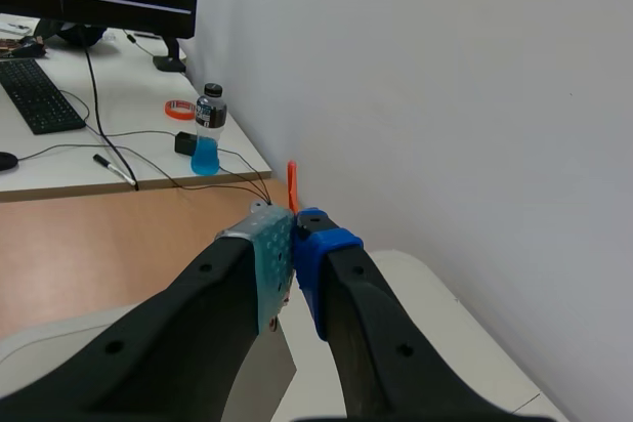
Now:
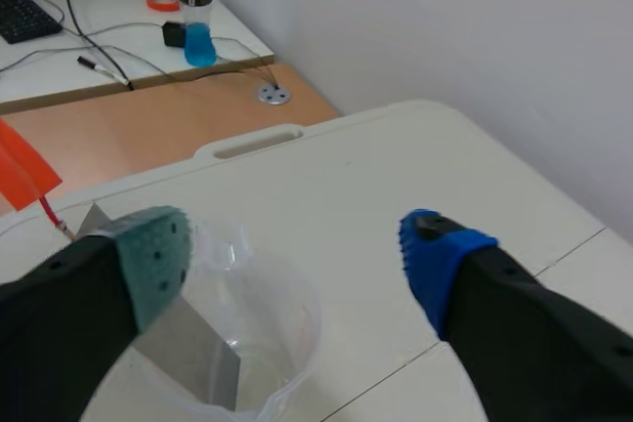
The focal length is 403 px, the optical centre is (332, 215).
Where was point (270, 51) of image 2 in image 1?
[268, 167]
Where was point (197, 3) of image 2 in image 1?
[211, 125]
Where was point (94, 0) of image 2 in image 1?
[119, 102]
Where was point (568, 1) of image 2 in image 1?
[517, 193]
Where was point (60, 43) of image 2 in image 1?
[81, 139]
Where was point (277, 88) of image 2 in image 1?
[269, 204]
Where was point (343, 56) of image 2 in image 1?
[332, 188]
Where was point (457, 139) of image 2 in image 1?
[421, 291]
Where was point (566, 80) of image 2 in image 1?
[515, 253]
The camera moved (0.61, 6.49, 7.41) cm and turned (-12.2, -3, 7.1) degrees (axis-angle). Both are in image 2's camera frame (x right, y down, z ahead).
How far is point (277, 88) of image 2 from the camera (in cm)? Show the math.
In image 1: (269, 204)
Lens distortion: small
Corrected for the turn = (269, 204) rotated by (12.2, 3, -7.1) degrees = (283, 124)
Parallax in y = 124 - 88 = 36 px
Pixels from centre = 124 - 215 = -91 px
Depth = (focal length * move down - pixels from centre * move ahead) / parallax = (403 * 6.49 - (-91) * 7.41) / 36 = (2615.47 - (-674.31)) / 36 = 3289.78 / 36 = 91.4 cm
